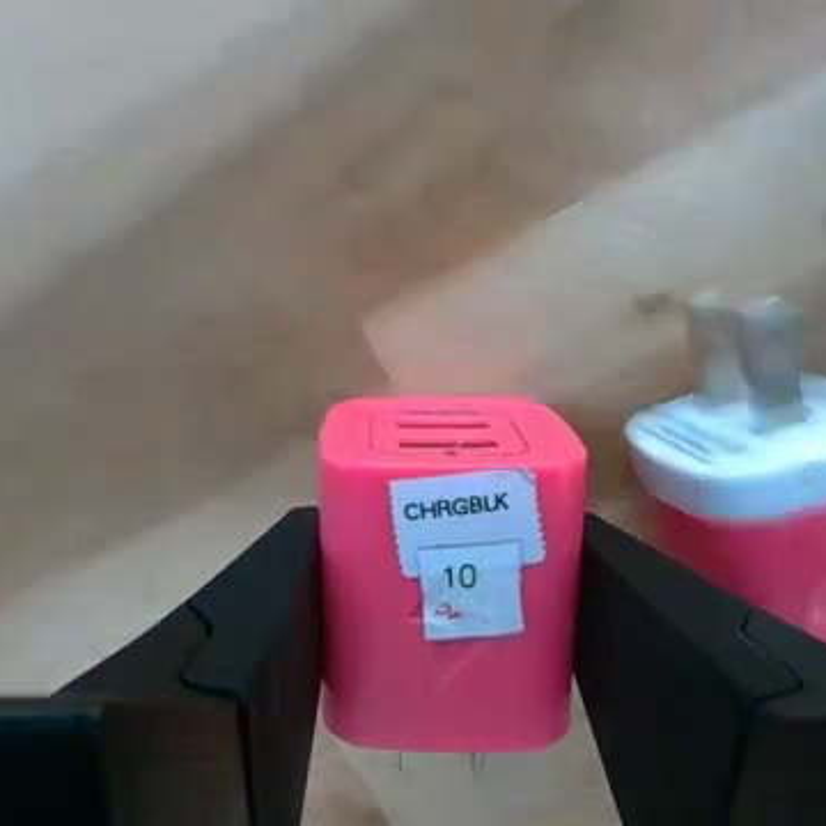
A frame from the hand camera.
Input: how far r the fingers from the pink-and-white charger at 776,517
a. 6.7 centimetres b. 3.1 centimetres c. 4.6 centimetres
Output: c
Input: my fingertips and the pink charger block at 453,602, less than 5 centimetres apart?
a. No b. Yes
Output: b
